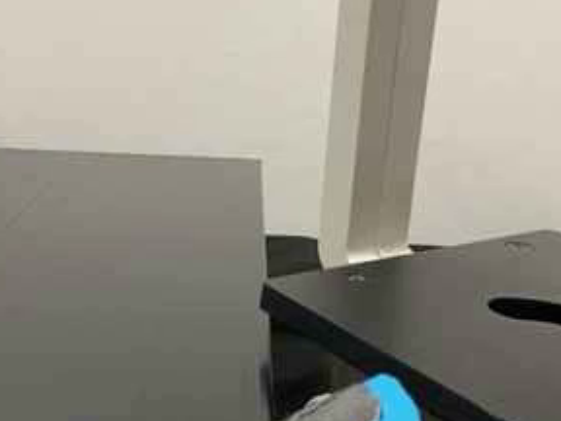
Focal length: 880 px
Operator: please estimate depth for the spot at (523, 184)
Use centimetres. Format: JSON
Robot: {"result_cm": 108.1}
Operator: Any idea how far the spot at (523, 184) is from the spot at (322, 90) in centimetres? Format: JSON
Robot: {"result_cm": 27.1}
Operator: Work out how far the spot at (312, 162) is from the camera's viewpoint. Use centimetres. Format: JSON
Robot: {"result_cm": 108.5}
